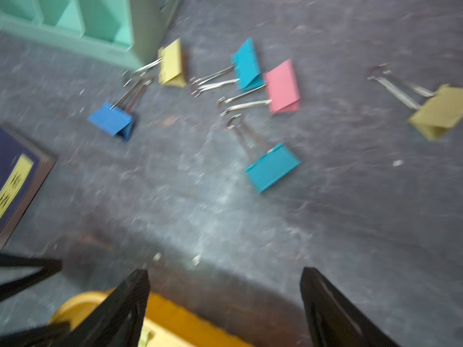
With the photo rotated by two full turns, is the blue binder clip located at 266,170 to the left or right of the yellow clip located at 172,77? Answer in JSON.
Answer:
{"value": "right"}
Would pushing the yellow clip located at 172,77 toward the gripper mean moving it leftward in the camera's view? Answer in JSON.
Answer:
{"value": "no"}
